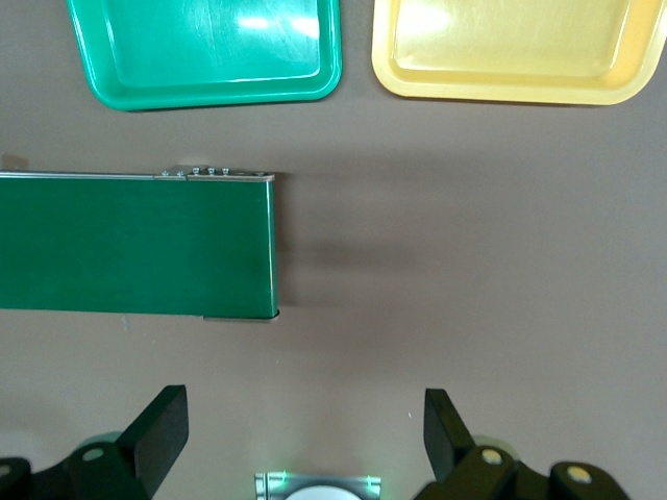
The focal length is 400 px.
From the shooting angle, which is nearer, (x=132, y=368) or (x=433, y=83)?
(x=433, y=83)

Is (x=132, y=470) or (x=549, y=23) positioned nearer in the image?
(x=132, y=470)

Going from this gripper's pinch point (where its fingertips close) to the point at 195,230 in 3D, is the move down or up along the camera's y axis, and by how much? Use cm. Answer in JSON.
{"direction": "up", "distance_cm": 8.1}

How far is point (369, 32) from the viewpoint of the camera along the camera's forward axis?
0.394 metres

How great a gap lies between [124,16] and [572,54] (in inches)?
17.54

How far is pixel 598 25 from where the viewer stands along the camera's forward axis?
1.262ft

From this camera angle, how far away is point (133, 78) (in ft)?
1.367

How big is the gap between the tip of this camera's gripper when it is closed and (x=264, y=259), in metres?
0.265

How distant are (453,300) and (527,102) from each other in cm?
23.8

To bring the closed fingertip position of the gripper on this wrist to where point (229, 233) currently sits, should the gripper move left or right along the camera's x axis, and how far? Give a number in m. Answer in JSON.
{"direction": "left", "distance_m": 0.096}

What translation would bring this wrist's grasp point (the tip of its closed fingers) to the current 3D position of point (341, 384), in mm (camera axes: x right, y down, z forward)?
(18, 125, 394)

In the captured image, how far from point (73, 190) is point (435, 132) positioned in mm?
370

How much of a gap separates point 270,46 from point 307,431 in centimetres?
50.9

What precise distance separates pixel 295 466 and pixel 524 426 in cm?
34.6

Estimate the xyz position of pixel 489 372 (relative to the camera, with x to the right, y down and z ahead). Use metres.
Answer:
(0.206, 0.163, 0.541)

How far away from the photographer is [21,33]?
40.6cm

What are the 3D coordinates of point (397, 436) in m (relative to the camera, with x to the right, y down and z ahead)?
(0.090, 0.273, 0.590)

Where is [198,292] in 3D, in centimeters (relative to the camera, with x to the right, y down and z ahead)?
(-14.7, 4.3, 42.9)

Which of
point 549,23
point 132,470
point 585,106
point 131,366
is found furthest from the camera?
point 131,366

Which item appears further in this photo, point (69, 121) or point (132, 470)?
point (69, 121)

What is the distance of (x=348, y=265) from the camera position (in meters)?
0.489

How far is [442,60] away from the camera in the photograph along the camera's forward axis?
401mm

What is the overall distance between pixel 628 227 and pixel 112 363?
26.78 inches

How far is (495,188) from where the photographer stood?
447 mm

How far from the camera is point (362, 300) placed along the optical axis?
507 mm

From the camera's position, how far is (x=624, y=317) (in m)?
0.501

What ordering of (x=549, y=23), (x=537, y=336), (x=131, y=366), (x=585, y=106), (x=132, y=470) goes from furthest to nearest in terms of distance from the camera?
1. (x=131, y=366)
2. (x=537, y=336)
3. (x=585, y=106)
4. (x=549, y=23)
5. (x=132, y=470)
